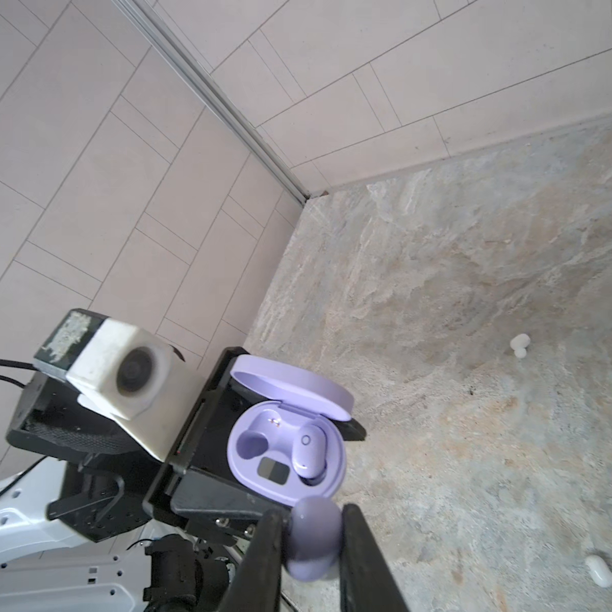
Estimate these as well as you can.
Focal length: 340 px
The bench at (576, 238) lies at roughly 42.4 cm from the camera.
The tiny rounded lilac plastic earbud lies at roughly 7.9 cm from the camera.
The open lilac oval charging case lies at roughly 16.5 cm from the camera.
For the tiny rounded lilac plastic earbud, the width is 1.3 cm.
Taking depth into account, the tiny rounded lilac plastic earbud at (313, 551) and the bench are 50.4 cm apart.
